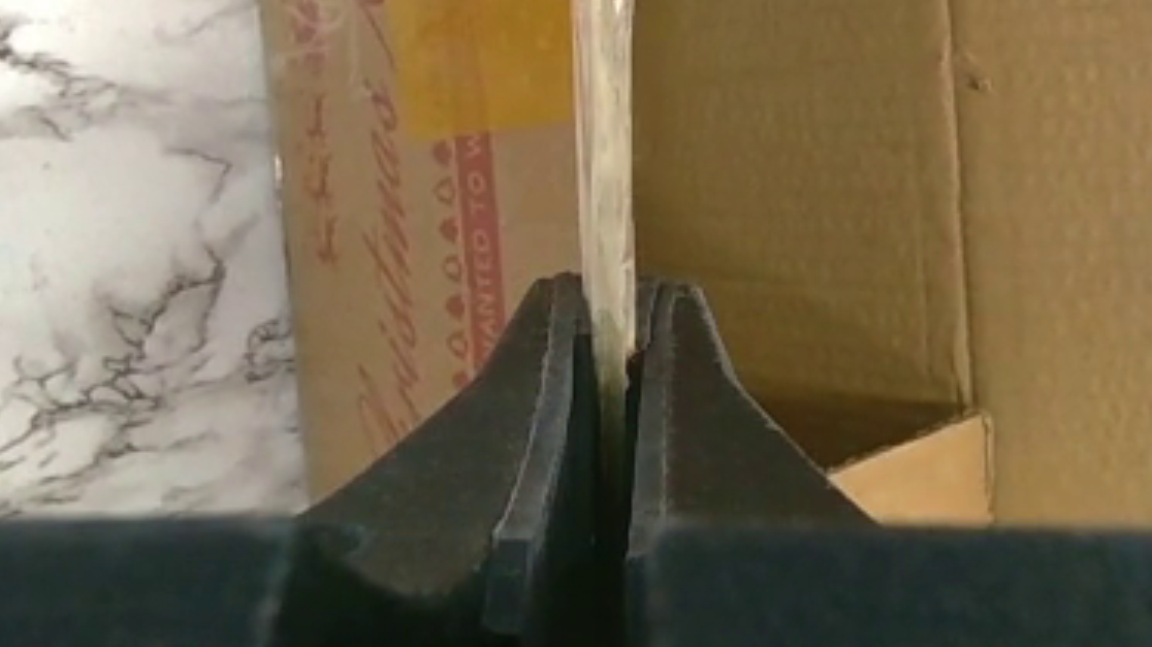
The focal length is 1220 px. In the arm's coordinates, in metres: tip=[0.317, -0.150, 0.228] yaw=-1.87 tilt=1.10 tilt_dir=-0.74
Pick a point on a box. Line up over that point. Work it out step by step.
Box: at (1029, 29)
Going straight down, the gripper lands at: (123, 270)
Gap right in the picture ≈ 0.167 m
Gap up in the picture ≈ 0.060 m
Picture right, in the arm's axes = (cos(yaw), sin(yaw)) = (cos(-1.87), sin(-1.87)) = (-0.295, -0.956)
Picture up, in the arm's axes = (-sin(yaw), cos(yaw)) = (0.956, -0.295)
Move = gap right * picture right + gap up * picture up = 0.167 * (-0.295, -0.956) + 0.060 * (0.956, -0.295) = (0.008, -0.177) m
Target = tip + move = (0.317, -0.150) + (0.008, -0.177) = (0.325, -0.327) m
Length of the move = sqrt(0.008^2 + (-0.177)^2) = 0.177 m
Lined up before the move (within 0.02 m)? 0.177 >= 0.02, so no
